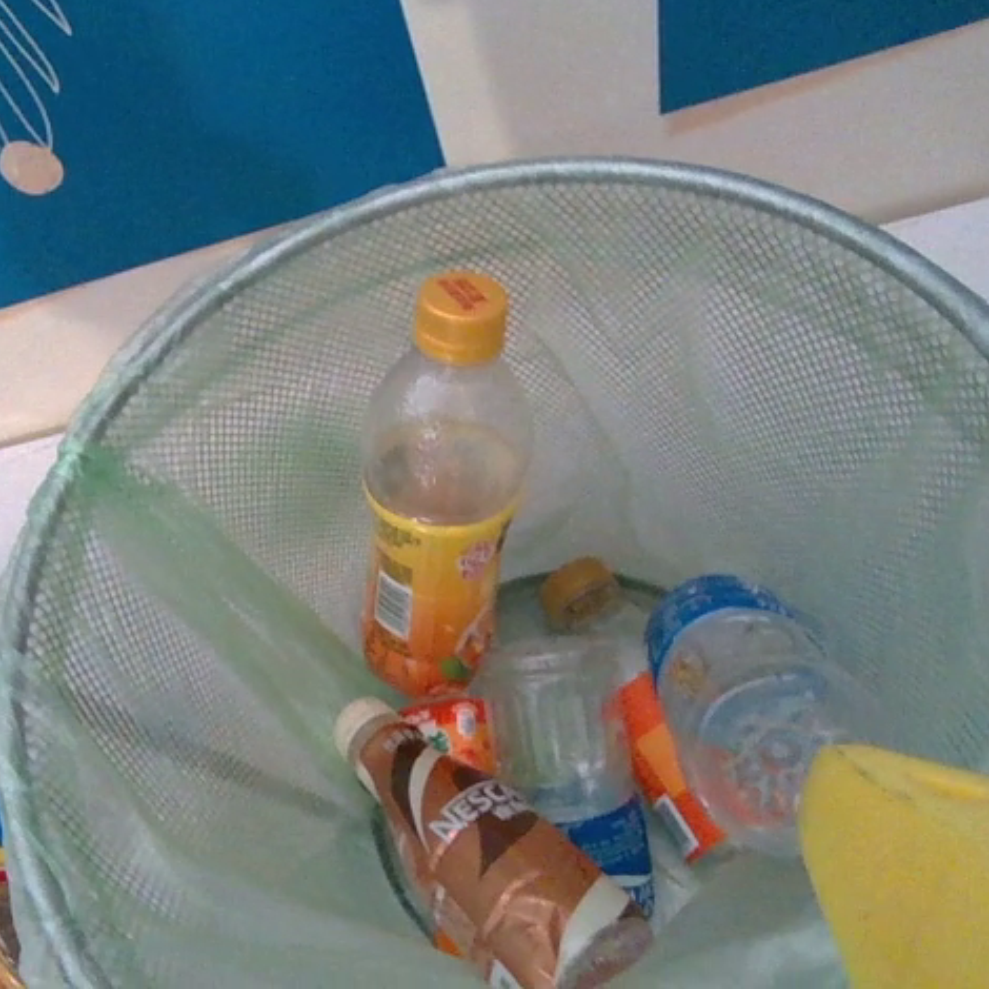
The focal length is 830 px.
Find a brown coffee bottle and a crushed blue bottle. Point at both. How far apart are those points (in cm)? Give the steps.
Brown coffee bottle: at (499, 863), depth ≈ 29.6 cm
Crushed blue bottle: at (741, 695), depth ≈ 27.2 cm
Offset across the image ≈ 10.1 cm
Depth offset = 29.6 - 27.2 = 2.4 cm
Straight-line distance = √(offset across the image² + depth offset²) = √(10.1² + 2.4²) = 10.4 cm
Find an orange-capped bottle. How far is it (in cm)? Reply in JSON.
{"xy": [436, 485], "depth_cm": 29.5}
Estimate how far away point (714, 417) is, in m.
0.30
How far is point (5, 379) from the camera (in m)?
0.62
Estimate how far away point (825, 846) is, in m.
0.09
